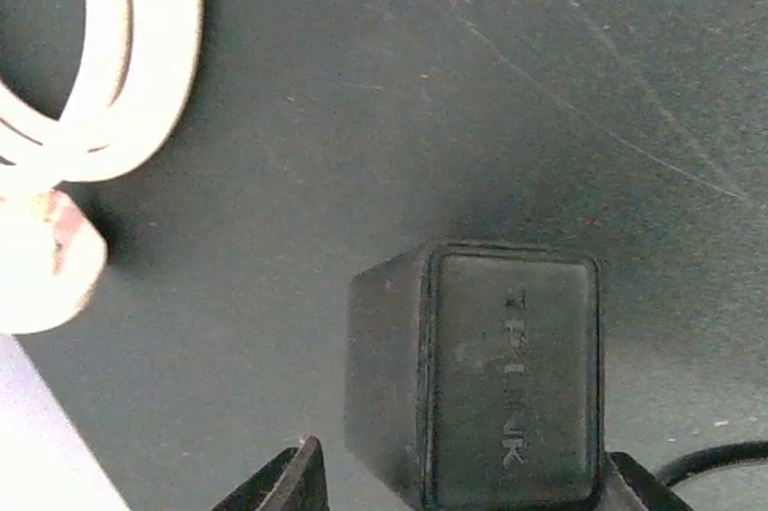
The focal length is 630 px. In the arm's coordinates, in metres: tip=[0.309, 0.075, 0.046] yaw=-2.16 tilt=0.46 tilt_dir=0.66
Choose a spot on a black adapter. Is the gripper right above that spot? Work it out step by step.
Black adapter: pixel (474, 389)
Going straight down, the gripper lands at: (538, 375)
Offset right in the image ~ 0.006 m, ignoring height (the point only appears left of the landing spot because of the viewpoint)
Offset up in the image ~ 0.021 m, ignoring height (the point only appears below the landing spot because of the viewpoint)
Image right, in the arm's axes = (cos(yaw), sin(yaw)) = (cos(-2.16), sin(-2.16)) = (-0.556, -0.831)
Image up, in the arm's axes = (-sin(yaw), cos(yaw)) = (0.831, -0.556)
Move = offset right * image right + offset up * image up = 0.006 * (-0.556, -0.831) + 0.021 * (0.831, -0.556) = (0.014, -0.017) m
Target = tip + move = (0.309, 0.075) + (0.014, -0.017) = (0.323, 0.058) m
Distance to move = sqrt(0.014**2 + (-0.017)**2) = 0.022 m
Lined up (within 0.02 m)? 0.022 >= 0.02, so no
